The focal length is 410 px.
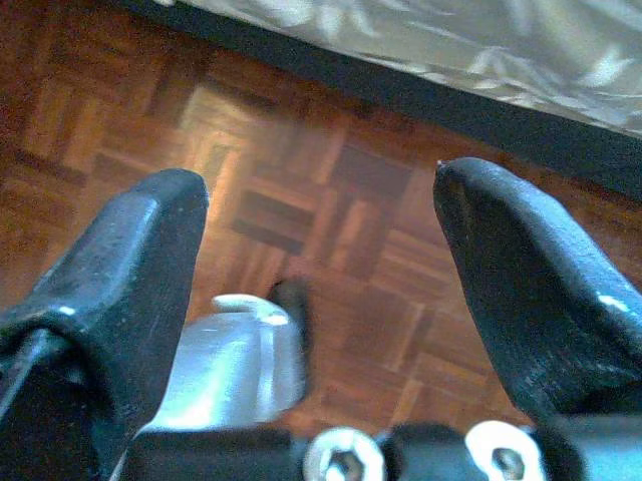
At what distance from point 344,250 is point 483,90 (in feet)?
1.065

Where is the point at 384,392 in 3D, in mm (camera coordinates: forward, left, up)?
(697, -109, -269)

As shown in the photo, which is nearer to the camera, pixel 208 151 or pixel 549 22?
pixel 549 22

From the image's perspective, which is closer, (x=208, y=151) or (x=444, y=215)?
(x=444, y=215)

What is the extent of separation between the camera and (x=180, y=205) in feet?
0.259

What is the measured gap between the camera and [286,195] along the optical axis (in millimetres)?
663

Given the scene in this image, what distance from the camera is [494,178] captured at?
7.8cm

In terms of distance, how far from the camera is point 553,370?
0.063 meters

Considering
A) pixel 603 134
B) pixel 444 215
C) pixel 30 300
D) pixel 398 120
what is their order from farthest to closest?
pixel 398 120
pixel 603 134
pixel 444 215
pixel 30 300

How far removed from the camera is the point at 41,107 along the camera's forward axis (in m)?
0.663

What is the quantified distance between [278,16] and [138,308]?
1.339ft

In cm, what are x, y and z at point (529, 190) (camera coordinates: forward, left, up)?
(7.2, -3.7, 0.8)

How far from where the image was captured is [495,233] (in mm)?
74

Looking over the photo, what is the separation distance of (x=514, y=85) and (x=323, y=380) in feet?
1.721

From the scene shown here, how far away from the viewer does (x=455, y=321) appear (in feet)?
2.273

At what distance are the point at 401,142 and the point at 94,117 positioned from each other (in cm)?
50.1

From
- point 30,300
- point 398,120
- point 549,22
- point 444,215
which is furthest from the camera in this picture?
point 398,120

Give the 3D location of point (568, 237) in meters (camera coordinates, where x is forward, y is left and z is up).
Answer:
(0.063, -0.039, 0.000)

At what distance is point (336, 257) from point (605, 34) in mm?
454

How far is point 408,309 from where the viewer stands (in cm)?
69.0

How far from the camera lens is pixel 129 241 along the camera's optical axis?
2.49 inches

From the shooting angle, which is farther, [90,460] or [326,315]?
[326,315]

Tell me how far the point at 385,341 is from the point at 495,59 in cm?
46.8
